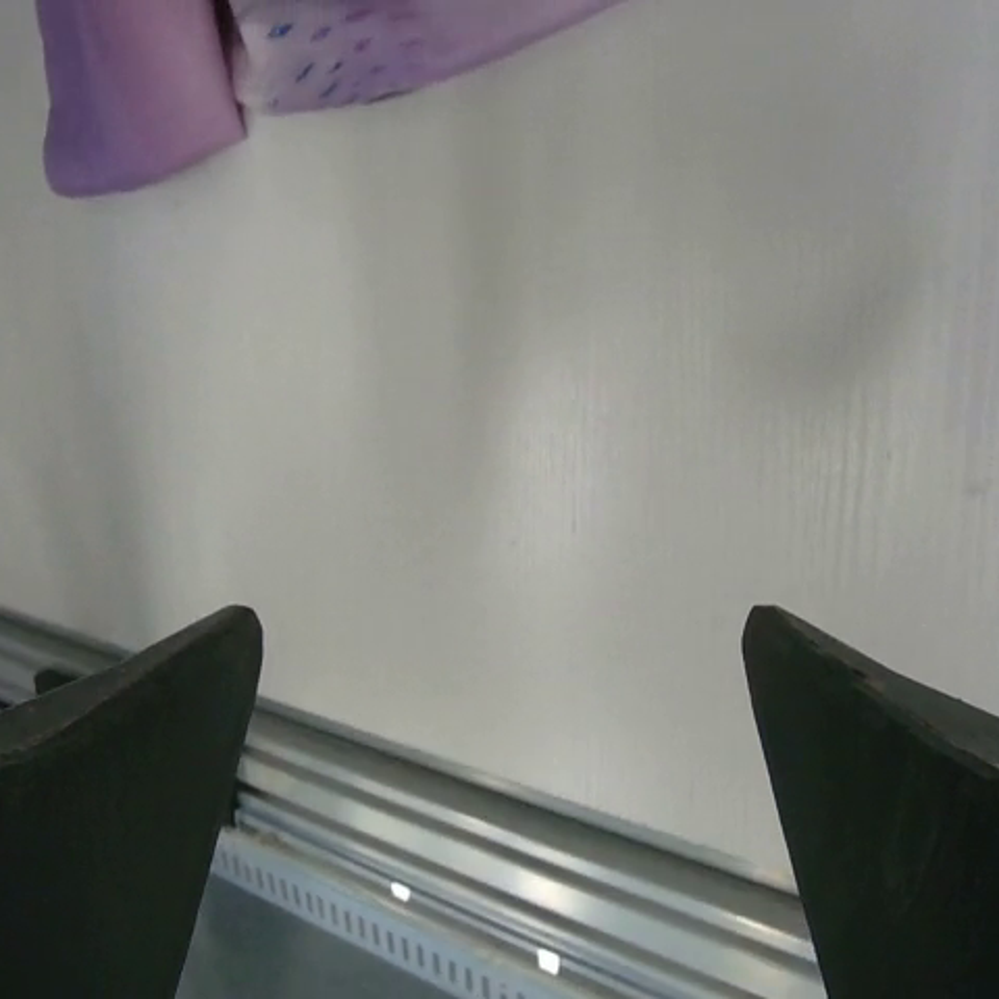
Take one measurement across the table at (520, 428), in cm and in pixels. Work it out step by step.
True span ≈ 30.9 cm
Edges: (520, 55), (520, 781)
Apparent span = 781 - 55 = 726 px
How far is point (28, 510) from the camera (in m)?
0.547
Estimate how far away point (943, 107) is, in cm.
22.7
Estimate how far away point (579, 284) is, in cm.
29.9
